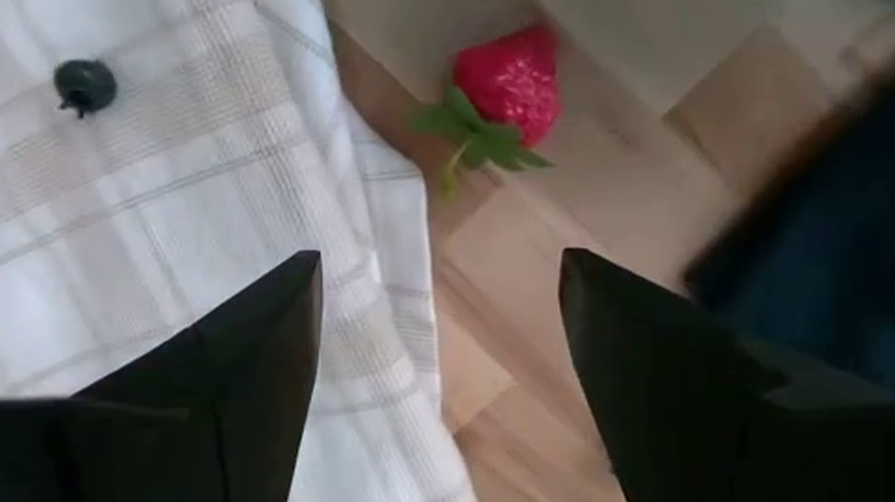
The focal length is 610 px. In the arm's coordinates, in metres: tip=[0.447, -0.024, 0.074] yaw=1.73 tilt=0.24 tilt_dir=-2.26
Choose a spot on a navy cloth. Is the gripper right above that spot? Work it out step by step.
Navy cloth: at (838, 278)
Where the gripper would land: (468, 188)
Error right in the image ~ 0.105 m
Error up in the image ~ -0.022 m
Image right, in the arm's axes = (cos(yaw), sin(yaw)) = (cos(1.73), sin(1.73)) = (-0.159, 0.987)
Image up, in the arm's axes = (-sin(yaw), cos(yaw)) = (-0.987, -0.159)
Move = error right * image right + error up * image up = 0.105 * (-0.159, 0.987) + (-0.022) * (-0.987, -0.159) = (0.005, 0.107) m
Goal = tip + move = (0.447, -0.024) + (0.005, 0.107) = (0.452, 0.083) m
Length of the move = sqrt(0.005**2 + 0.107**2) = 0.107 m
Lined up (within 0.02 m)? 0.107 >= 0.02, so no
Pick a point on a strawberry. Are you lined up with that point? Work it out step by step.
Strawberry: at (497, 112)
Where the gripper would land: (468, 188)
Error right in the image ~ 0.008 m
Error up in the image ~ 0.026 m
Image right, in the arm's axes = (cos(yaw), sin(yaw)) = (cos(1.73), sin(1.73)) = (-0.159, 0.987)
Image up, in the arm's axes = (-sin(yaw), cos(yaw)) = (-0.987, -0.159)
Move = error right * image right + error up * image up = 0.008 * (-0.159, 0.987) + 0.026 * (-0.987, -0.159) = (-0.027, 0.004) m
Goal = tip + move = (0.447, -0.024) + (-0.027, 0.004) = (0.420, -0.020) m
Length of the move = sqrt((-0.027)**2 + 0.004**2) = 0.027 m
Lined up (within 0.02 m)? 0.027 >= 0.02, so no
